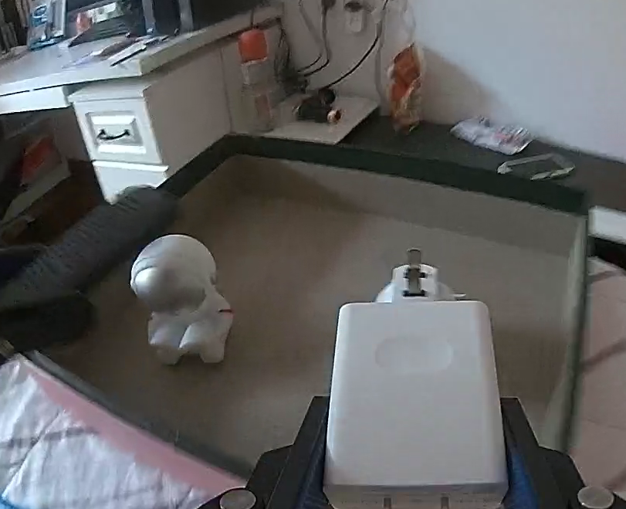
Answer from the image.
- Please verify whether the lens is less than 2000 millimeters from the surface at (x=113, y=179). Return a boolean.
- True
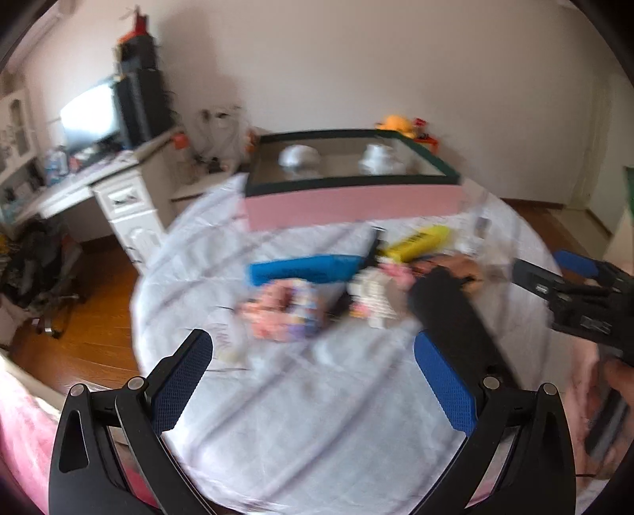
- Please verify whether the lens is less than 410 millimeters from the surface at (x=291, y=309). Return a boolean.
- True
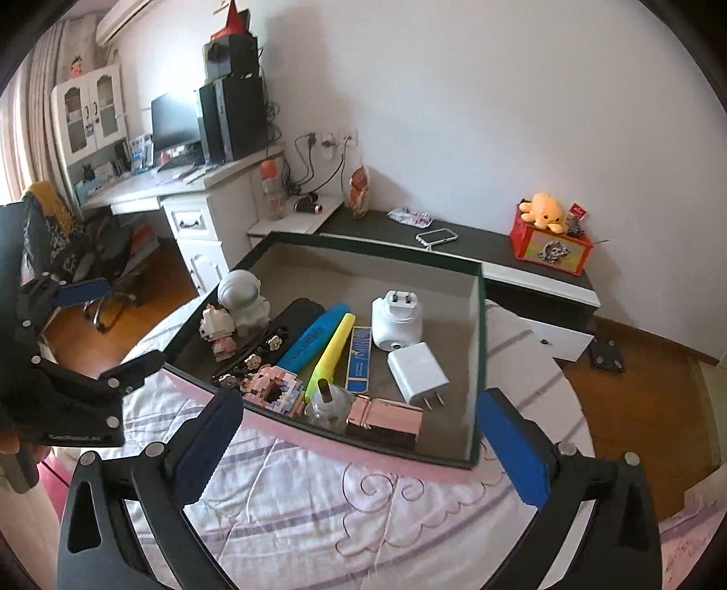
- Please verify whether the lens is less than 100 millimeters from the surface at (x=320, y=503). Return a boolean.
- False
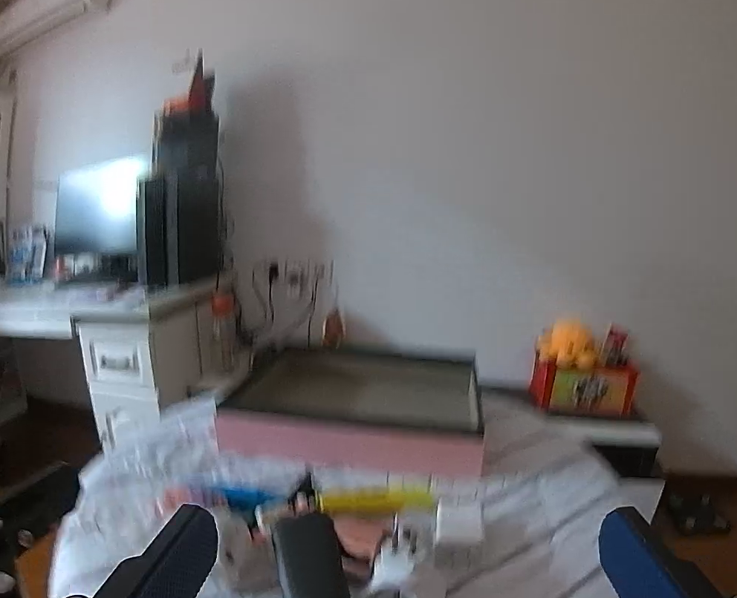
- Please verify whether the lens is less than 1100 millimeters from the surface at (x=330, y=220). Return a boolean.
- False
